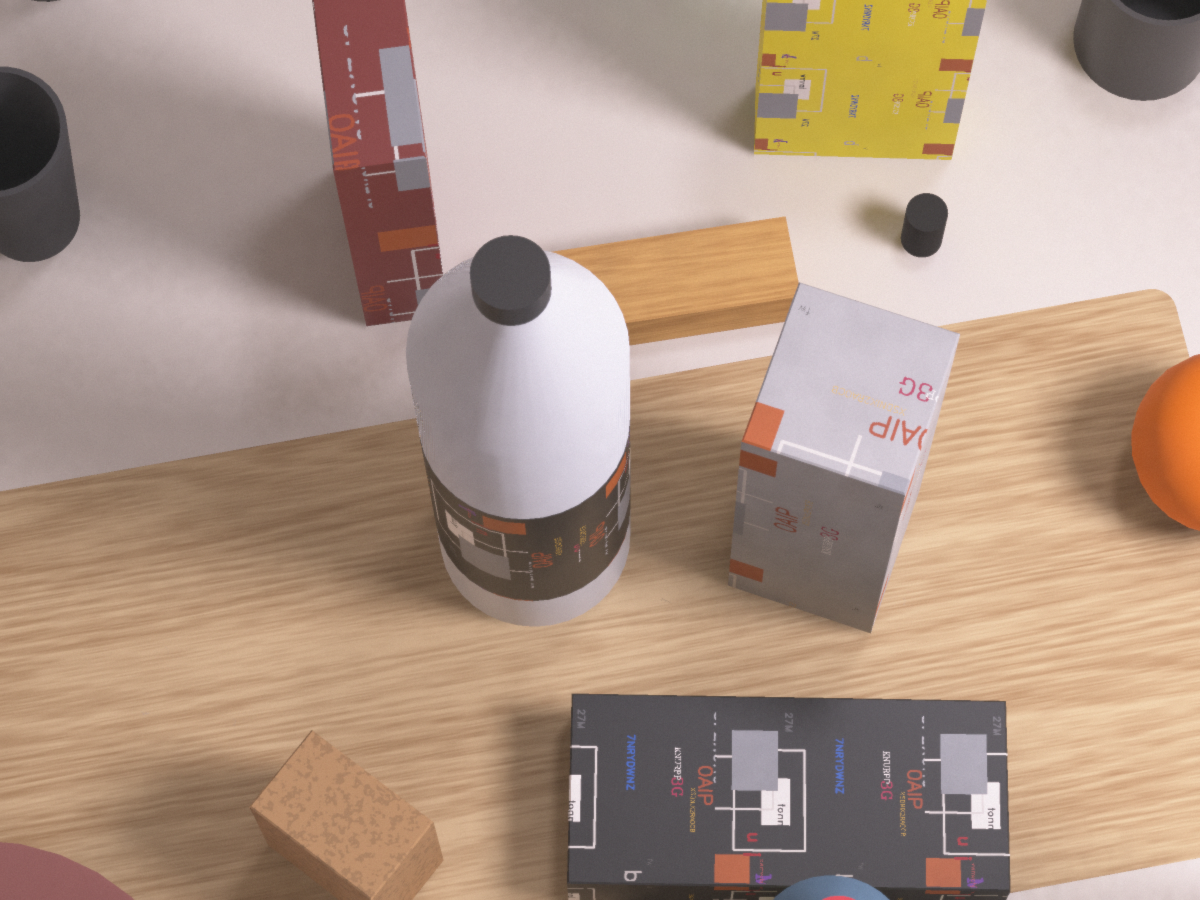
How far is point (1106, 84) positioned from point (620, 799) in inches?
17.01

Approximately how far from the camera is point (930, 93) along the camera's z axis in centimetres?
145.3

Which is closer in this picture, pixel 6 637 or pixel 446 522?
pixel 446 522

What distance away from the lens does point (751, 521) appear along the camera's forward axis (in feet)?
4.438

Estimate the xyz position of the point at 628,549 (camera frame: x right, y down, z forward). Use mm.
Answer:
(13, 46, 1451)

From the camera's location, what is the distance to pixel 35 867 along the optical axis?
1.393 meters

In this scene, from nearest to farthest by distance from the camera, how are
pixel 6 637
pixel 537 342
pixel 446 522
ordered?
pixel 537 342 < pixel 446 522 < pixel 6 637

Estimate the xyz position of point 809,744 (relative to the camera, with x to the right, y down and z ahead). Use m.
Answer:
(0.092, 0.129, 1.386)

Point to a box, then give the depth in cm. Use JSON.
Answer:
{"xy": [379, 153], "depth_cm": 133.1}

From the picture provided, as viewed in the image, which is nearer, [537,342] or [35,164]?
[537,342]

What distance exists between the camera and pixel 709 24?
1.547m

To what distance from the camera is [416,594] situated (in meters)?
1.449

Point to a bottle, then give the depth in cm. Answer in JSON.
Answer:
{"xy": [525, 430], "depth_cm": 121.6}

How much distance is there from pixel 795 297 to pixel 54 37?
1.501ft

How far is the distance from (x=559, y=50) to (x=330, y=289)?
166mm

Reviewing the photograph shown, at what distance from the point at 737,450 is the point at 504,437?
0.272 m

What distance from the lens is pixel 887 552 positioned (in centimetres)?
132.8

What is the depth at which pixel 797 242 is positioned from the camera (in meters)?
1.507

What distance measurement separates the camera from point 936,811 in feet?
4.511
